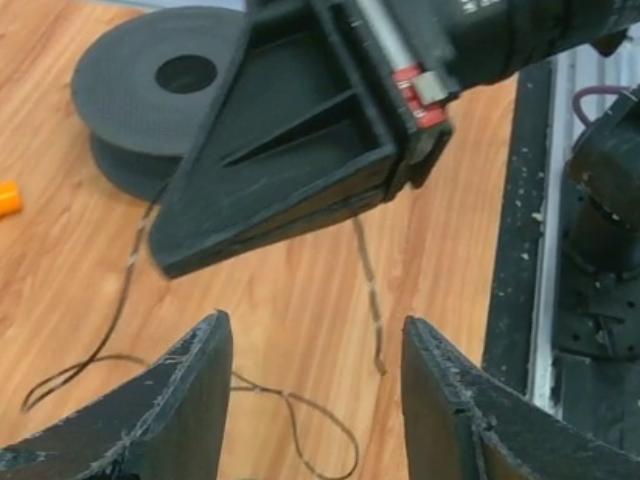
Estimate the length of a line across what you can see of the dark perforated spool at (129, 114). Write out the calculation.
Actual span ≈ 17.4 cm
Edges: (103, 174), (178, 8)
Apparent span = √((178 - 103)² + (174 - 8)²) = 182 px
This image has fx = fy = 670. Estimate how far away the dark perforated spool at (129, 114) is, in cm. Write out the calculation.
Distance from the camera = focal length · actual span / apparent span = 670 · 17.4 / 182 = 64.1 cm
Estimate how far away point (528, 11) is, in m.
0.221
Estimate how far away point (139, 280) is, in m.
0.537
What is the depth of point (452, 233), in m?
0.567
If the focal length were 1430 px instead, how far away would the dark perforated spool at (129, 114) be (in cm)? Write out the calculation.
Distance from the camera = focal length · actual span / apparent span = 1430 · 17.4 / 182 = 136.7 cm
